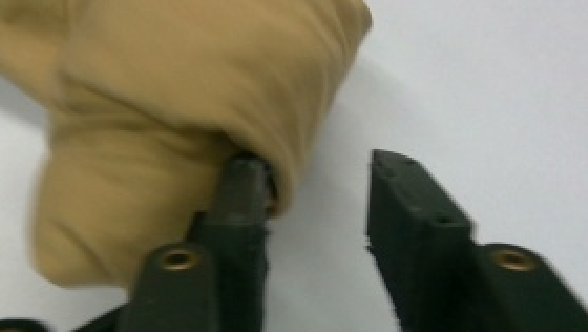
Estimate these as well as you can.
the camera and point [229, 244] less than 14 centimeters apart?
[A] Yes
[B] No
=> [A] Yes
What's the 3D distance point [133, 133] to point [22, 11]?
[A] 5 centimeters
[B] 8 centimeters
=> [B] 8 centimeters
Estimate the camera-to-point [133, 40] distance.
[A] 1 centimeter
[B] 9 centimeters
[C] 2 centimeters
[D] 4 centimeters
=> [B] 9 centimeters
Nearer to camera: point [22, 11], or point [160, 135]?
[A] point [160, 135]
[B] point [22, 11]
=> [A] point [160, 135]
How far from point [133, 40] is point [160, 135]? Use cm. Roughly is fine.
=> 2 centimeters
